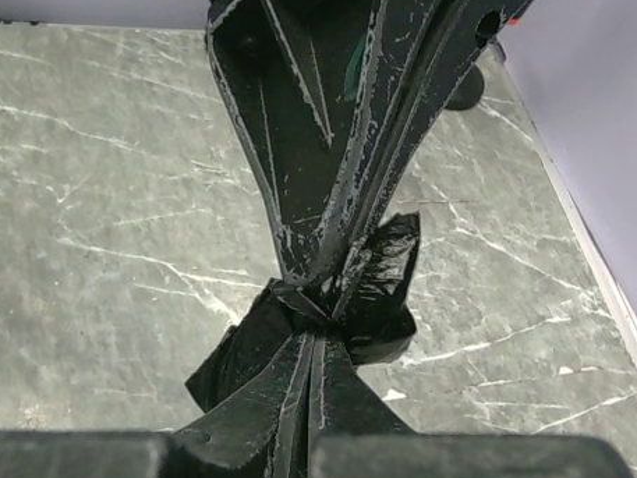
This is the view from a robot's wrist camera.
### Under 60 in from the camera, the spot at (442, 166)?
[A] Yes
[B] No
A

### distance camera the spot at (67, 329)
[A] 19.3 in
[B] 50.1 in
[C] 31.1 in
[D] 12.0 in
A

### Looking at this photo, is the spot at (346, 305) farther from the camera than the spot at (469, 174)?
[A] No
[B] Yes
A

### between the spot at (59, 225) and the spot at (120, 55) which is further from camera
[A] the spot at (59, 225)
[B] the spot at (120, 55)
B

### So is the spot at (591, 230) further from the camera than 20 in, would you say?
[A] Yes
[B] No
A

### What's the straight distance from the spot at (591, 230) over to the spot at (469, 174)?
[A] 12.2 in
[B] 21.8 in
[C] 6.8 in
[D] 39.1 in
C

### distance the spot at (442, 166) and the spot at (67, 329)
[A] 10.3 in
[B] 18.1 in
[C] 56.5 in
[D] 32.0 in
B

